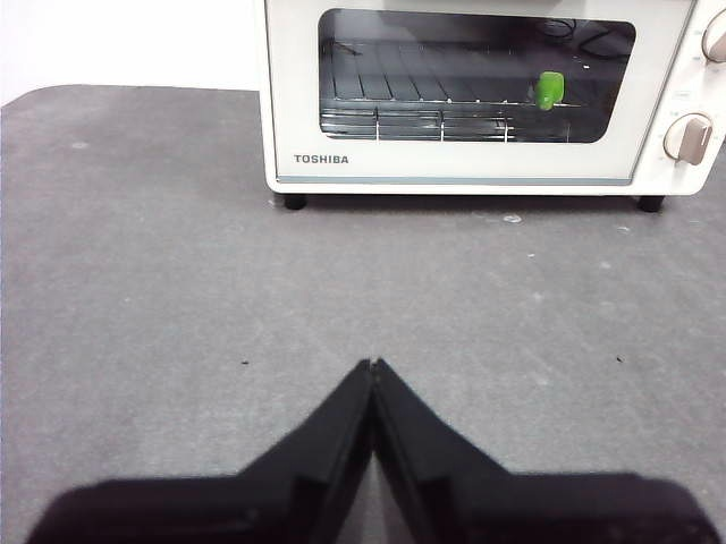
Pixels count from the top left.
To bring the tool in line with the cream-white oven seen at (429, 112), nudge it right.
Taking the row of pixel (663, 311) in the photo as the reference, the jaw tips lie below it.
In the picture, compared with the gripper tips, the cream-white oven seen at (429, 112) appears higher.
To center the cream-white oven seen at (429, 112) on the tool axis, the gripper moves 4.2 cm right and 4.8 cm up.
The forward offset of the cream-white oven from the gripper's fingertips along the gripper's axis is 29.9 cm.
